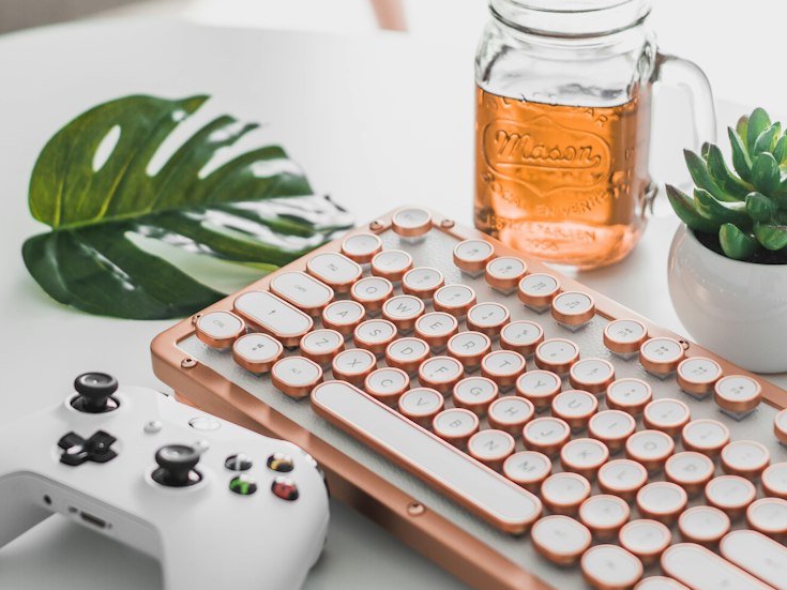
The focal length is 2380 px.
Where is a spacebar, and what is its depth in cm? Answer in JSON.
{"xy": [428, 456], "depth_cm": 90.0}
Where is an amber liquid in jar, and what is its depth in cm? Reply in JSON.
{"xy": [561, 176], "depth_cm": 105.3}
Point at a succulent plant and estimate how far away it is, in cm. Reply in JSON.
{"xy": [766, 193], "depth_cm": 96.4}
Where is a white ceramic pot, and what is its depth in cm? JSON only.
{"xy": [767, 302], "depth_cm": 95.9}
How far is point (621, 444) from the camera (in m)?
0.903
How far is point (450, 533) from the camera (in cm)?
87.6
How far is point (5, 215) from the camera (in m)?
1.114
